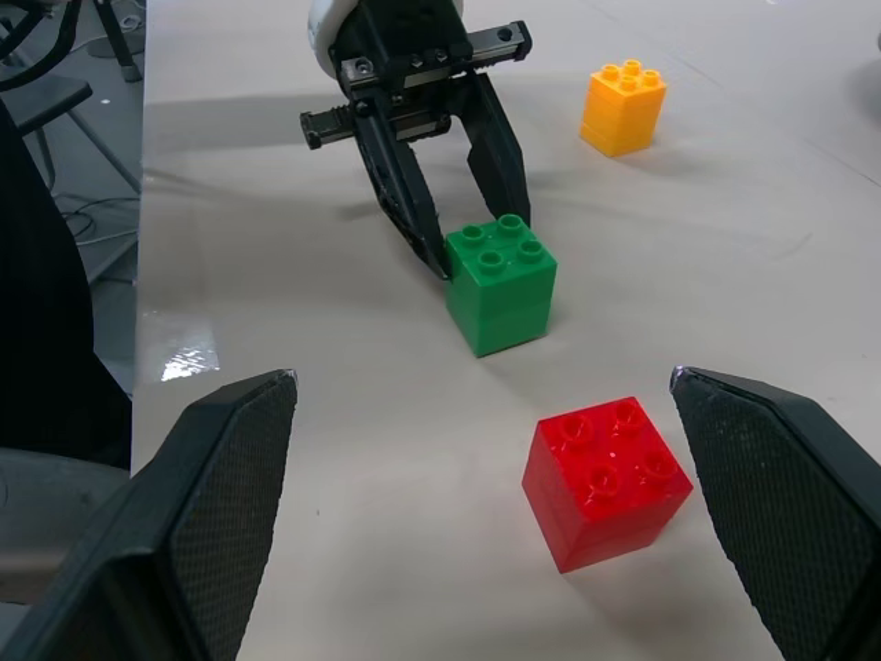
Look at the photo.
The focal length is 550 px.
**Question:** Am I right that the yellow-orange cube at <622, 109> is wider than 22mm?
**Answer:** Yes

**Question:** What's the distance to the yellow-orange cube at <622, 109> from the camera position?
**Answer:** Roughly 284mm

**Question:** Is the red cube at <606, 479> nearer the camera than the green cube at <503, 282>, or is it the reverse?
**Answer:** The red cube

